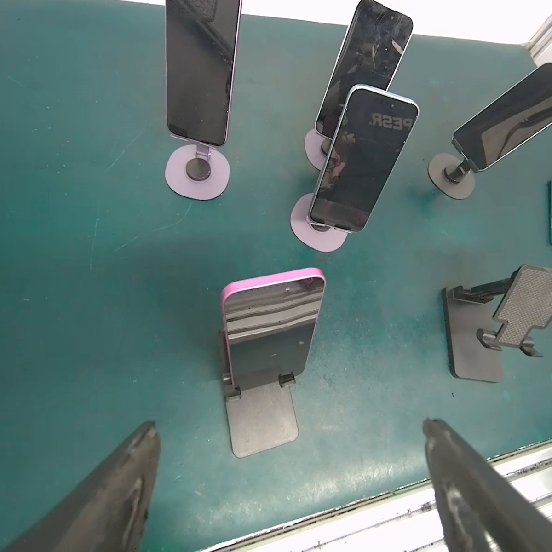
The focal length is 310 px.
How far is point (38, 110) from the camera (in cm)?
40.2
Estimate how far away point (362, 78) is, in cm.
37.7
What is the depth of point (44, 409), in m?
0.292
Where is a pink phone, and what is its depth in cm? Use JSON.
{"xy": [269, 305], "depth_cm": 21.1}
